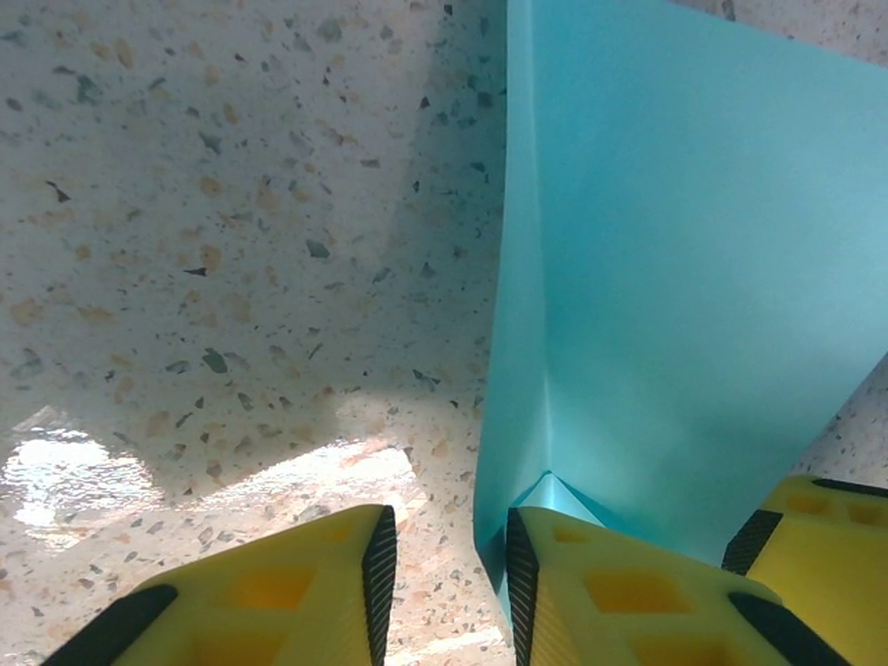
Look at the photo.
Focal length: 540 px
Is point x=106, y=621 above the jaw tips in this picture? No.
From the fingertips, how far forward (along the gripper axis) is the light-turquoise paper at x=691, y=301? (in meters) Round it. Around 0.03 m.
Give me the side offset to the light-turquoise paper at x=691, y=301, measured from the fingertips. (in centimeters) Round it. Right by 5 cm.
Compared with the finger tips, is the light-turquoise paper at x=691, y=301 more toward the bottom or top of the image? Top.
